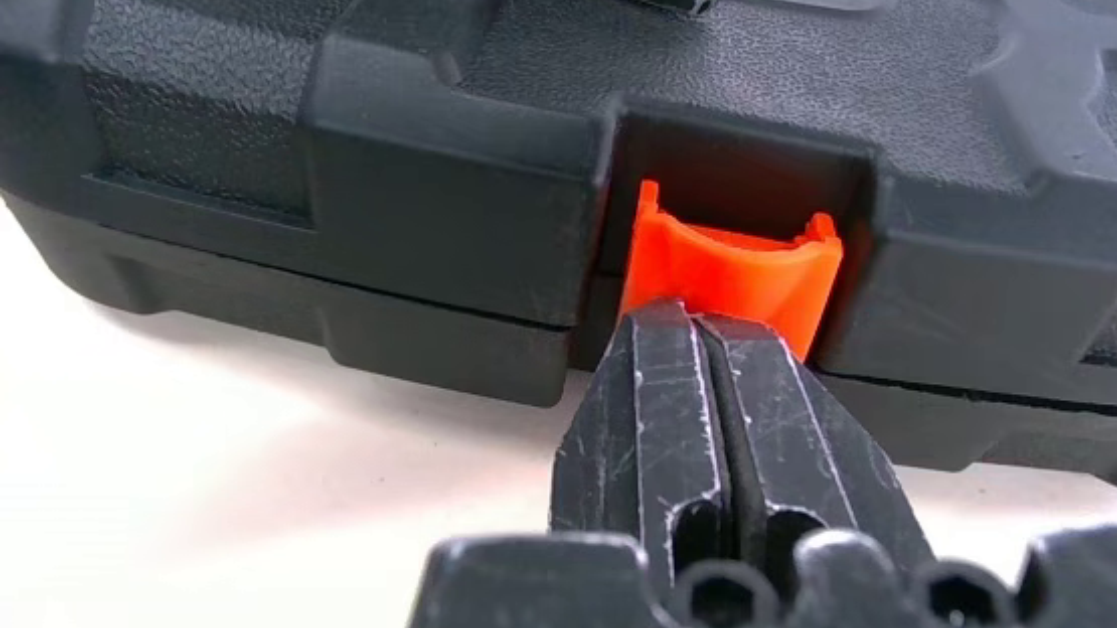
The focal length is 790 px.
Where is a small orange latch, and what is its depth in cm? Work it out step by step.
Location: (737, 260)
Edge pixels: (631, 249), (832, 289)
Span in pixels = sqrt((832 - 631)^2 + (289 - 249)^2) = 205 px
Actual span ≈ 2.7 cm
Distance from the camera = focal length * actual span / span in pixels = 790 * 2.7 / 205 = 10.4 cm
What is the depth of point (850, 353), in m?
0.115
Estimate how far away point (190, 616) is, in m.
0.104
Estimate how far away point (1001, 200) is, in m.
0.103
